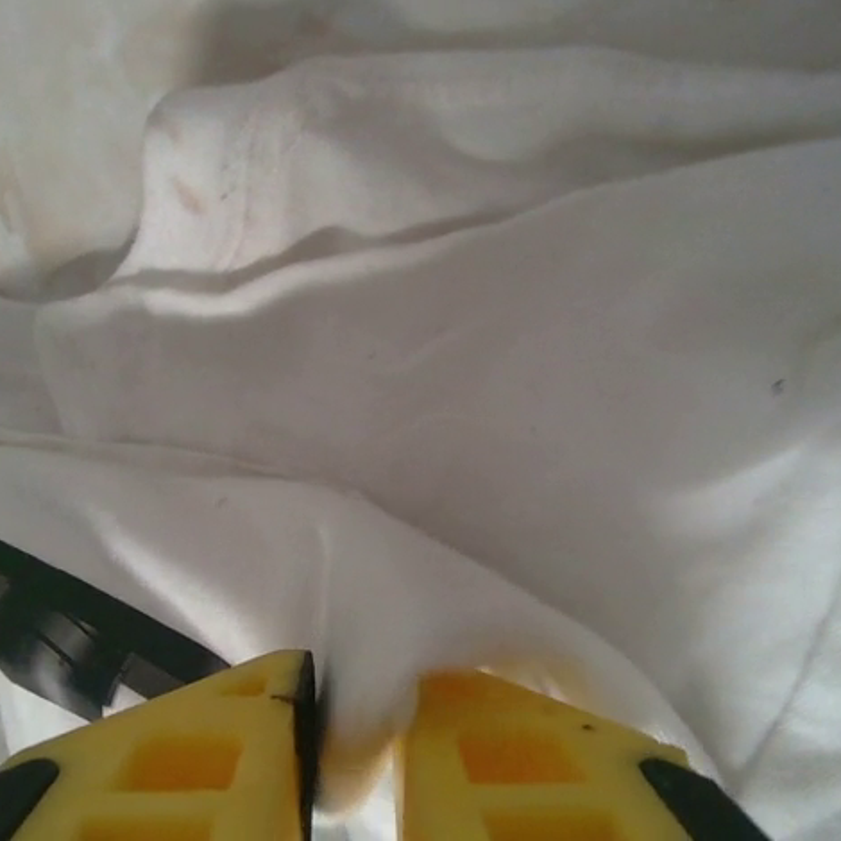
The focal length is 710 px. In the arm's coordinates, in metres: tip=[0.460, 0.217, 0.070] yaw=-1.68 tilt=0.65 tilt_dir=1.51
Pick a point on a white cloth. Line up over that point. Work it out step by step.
White cloth: at (475, 358)
Where the gripper would land: (517, 506)
Gap right in the picture ≈ -0.011 m
Gap up in the picture ≈ 0.026 m
Picture right, in the arm's axes = (cos(yaw), sin(yaw)) = (cos(-1.68), sin(-1.68)) = (-0.109, -0.994)
Picture up, in the arm's axes = (-sin(yaw), cos(yaw)) = (0.994, -0.109)
Move = gap right × picture right + gap up × picture up = -0.011 × (-0.109, -0.994) + 0.026 × (0.994, -0.109) = (0.027, 0.008) m
New position = tip + move = (0.460, 0.217) + (0.027, 0.008) = (0.487, 0.225) m
Distance to move = √(0.027² + 0.008²) = 0.028 m
Lined up to begin with (within 0.02 m)? 0.028 ≥ 0.02, so no
